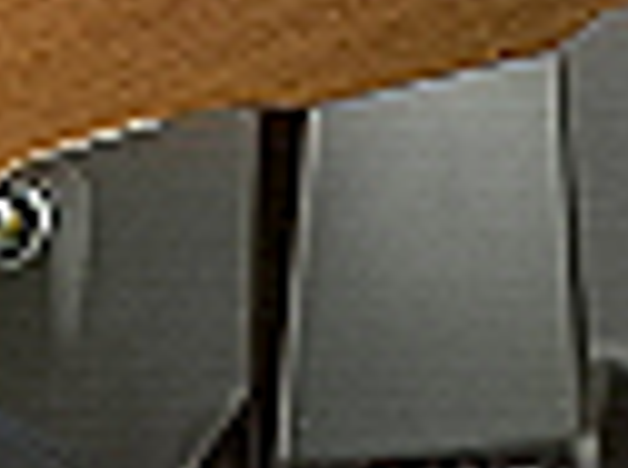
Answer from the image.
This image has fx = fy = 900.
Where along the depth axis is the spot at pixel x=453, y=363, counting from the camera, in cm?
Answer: 48 cm
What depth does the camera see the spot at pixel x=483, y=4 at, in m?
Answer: 0.75 m
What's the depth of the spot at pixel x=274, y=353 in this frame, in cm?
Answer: 53 cm
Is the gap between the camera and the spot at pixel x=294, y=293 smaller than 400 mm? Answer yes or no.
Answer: No
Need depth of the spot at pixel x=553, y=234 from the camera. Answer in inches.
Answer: 19 in
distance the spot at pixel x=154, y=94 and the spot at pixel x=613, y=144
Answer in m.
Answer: 0.56 m
